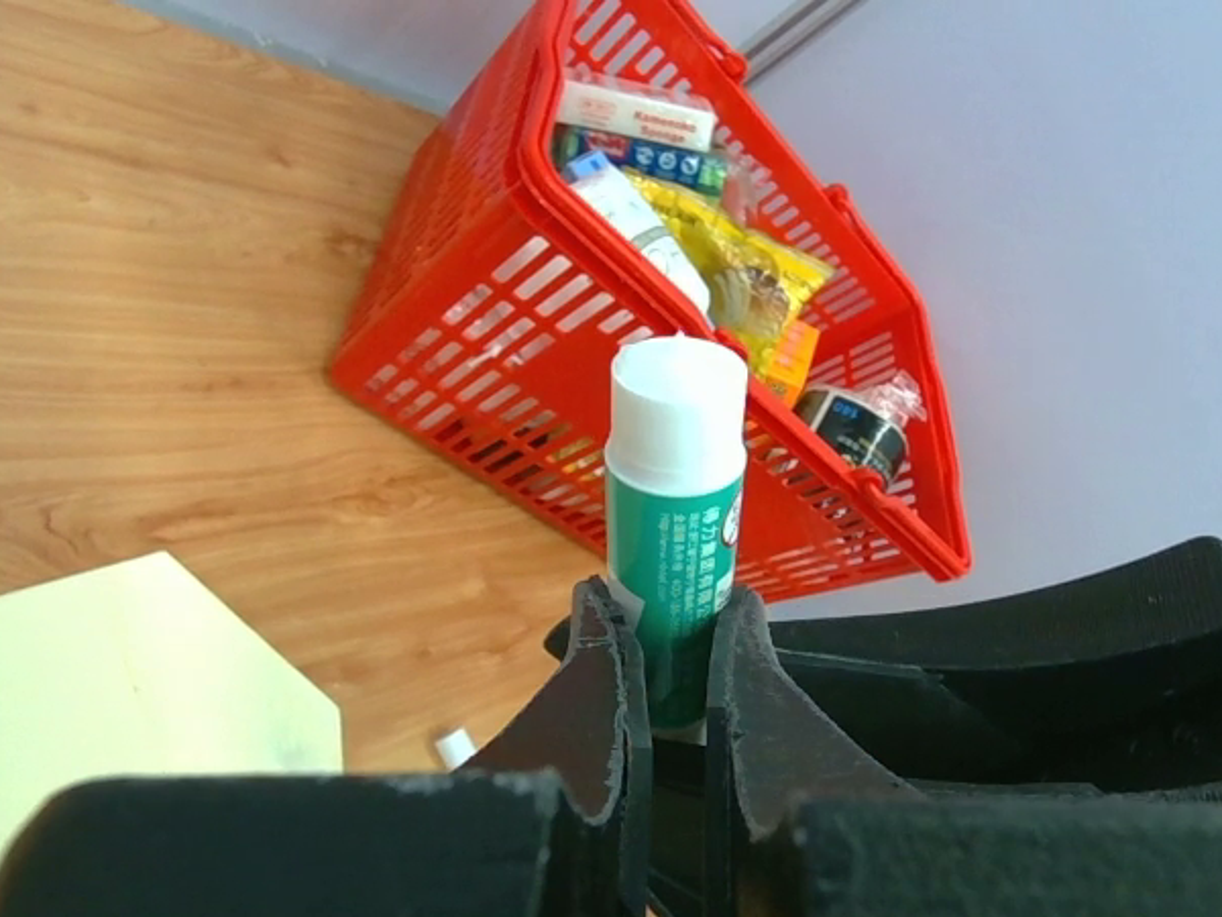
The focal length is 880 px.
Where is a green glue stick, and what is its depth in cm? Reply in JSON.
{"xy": [677, 402], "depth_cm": 10.9}
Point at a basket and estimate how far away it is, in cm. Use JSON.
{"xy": [510, 290], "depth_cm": 46.6}
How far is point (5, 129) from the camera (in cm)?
46.0
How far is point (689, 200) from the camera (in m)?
0.639
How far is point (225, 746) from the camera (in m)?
0.429
